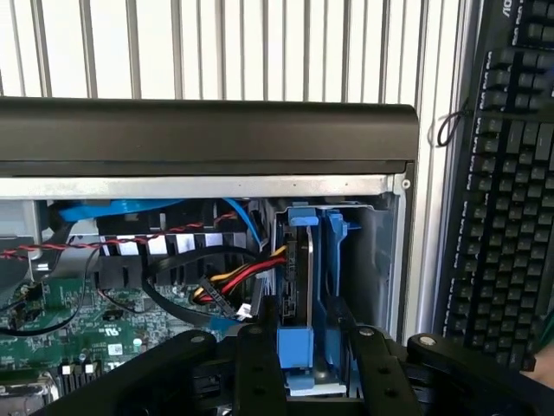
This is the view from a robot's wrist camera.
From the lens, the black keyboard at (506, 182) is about 344 millimeters away.
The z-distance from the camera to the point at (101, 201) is 176 millimeters.
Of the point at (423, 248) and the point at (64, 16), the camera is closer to the point at (64, 16).
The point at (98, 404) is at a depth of 71 millimeters.
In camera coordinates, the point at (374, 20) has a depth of 336 millimeters.
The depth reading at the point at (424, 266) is 392 millimeters.
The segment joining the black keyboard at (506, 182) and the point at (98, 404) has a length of 392 millimeters.
